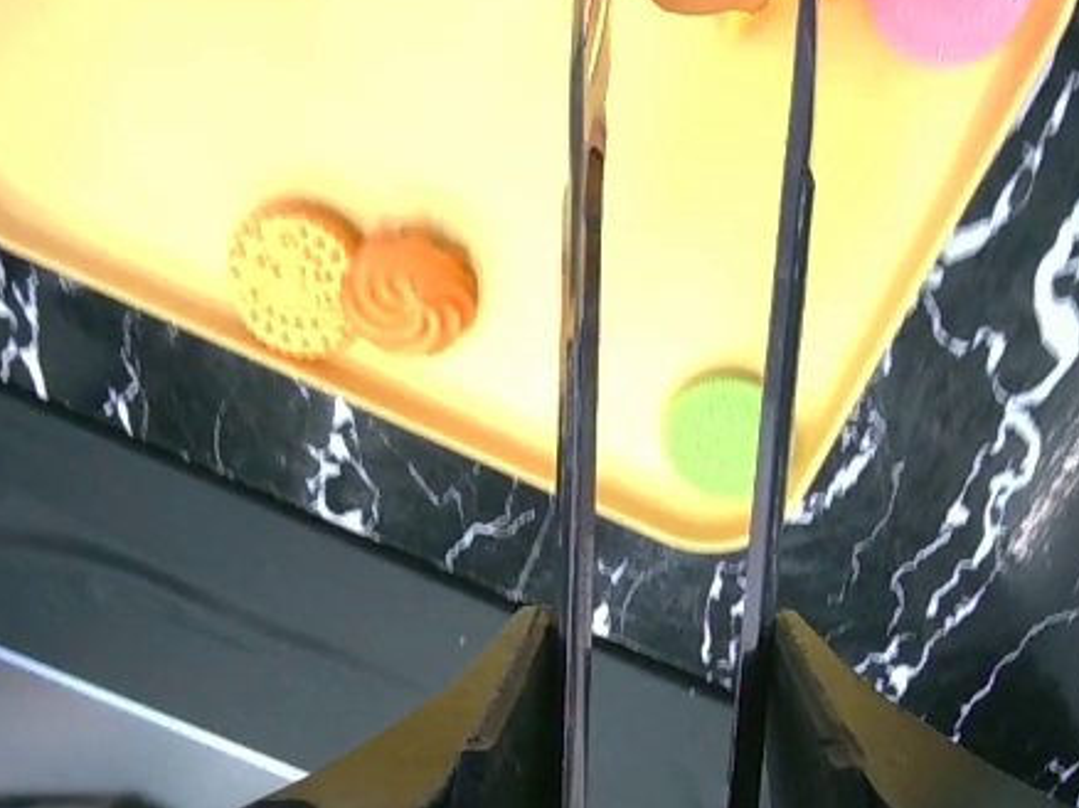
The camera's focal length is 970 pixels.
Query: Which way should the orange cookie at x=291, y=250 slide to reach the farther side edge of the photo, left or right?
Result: right
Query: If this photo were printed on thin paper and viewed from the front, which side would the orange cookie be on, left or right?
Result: left
